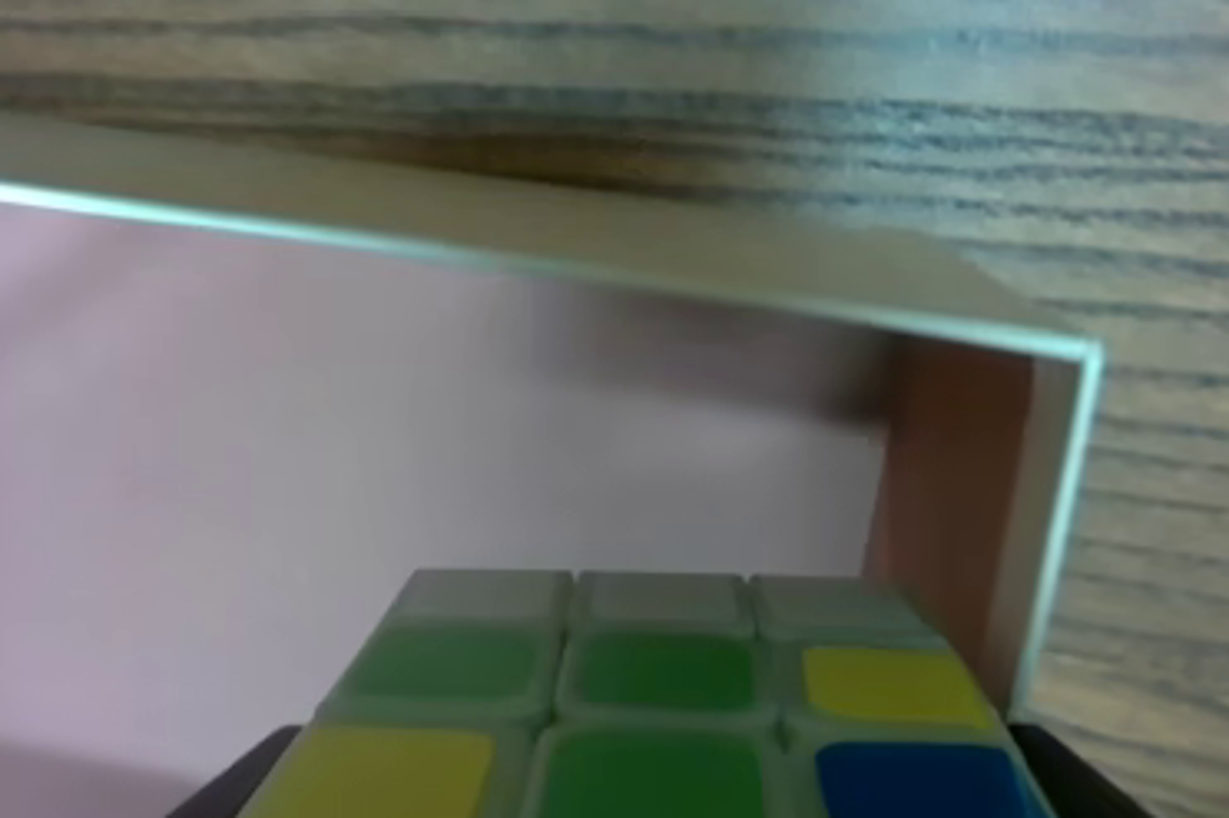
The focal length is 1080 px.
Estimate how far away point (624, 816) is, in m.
0.068
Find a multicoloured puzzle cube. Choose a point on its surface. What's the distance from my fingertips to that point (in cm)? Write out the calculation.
Where the fingertips would meet: at (644, 787), depth ≈ 9.5 cm
Multicoloured puzzle cube: at (650, 806), depth ≈ 6.9 cm
Forward = object depth - fingertip depth = 6.9 - 9.5 = -2.6 cm
Right of the fingertips ≈ 0.0 cm
Down from the fingertips ≈ -0.8 cm
Straight-line distance = √(forward² + right² + down²) = √((-2.6)² + 0.0² + (-0.8)²) = 2.7 cm
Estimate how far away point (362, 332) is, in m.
0.192
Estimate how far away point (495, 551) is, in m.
0.199
